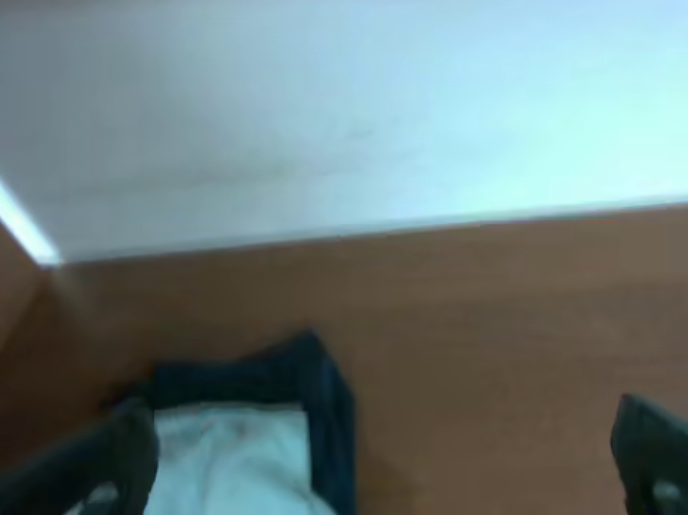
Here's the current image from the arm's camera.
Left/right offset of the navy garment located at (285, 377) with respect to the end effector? left: 0.111 m
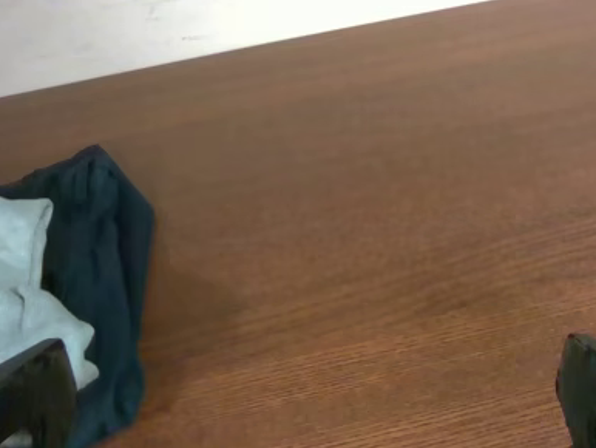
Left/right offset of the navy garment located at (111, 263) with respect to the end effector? left: 0.123 m
